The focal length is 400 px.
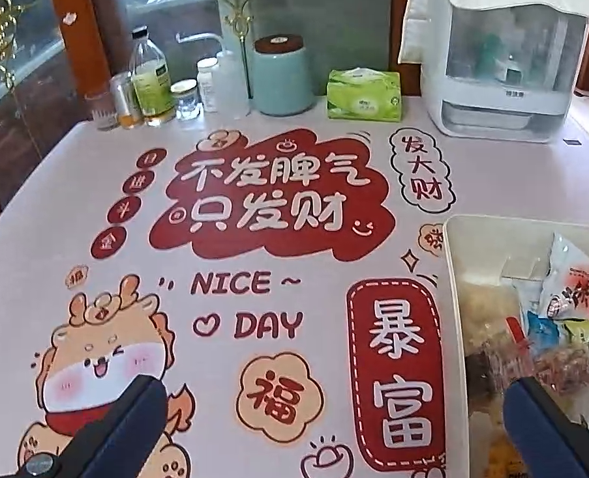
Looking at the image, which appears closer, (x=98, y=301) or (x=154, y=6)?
(x=98, y=301)

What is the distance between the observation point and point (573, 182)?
0.518 meters

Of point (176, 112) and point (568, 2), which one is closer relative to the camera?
point (568, 2)

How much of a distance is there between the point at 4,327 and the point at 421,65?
0.771 meters

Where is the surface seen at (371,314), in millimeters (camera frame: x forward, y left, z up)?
(392, -77, -75)

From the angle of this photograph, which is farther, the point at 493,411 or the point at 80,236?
the point at 80,236

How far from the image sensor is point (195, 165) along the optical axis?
61.2 centimetres

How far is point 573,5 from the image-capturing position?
0.413 metres

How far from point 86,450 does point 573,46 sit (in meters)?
0.712

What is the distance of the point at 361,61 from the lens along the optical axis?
0.740m

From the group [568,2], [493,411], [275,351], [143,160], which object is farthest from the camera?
[143,160]

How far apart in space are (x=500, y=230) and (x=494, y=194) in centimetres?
17.3

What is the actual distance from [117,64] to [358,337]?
2.438 feet

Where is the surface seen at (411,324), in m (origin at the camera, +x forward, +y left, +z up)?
(0.379, -0.116, -0.085)

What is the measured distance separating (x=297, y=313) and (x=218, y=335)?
0.083m

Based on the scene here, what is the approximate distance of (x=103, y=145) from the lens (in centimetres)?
71.0

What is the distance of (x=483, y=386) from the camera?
0.946 feet

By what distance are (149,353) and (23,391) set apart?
17.0 cm

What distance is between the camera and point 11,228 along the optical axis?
22.18 inches

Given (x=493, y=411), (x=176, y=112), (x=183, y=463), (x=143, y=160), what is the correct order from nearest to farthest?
1. (x=493, y=411)
2. (x=183, y=463)
3. (x=143, y=160)
4. (x=176, y=112)

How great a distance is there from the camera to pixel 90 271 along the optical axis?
47.3 centimetres

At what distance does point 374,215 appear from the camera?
49.4 cm

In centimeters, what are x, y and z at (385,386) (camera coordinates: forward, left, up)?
(33.5, -8.0, -13.2)
